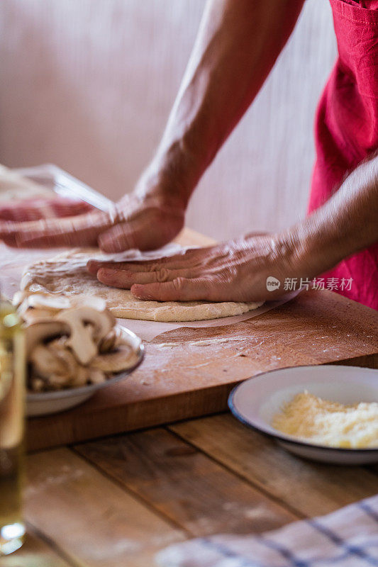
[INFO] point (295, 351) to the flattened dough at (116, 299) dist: 240 millimeters
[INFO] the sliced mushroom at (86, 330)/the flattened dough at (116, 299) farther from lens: the flattened dough
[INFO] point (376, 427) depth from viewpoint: 860 millimeters
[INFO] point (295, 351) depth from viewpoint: 1075 millimeters
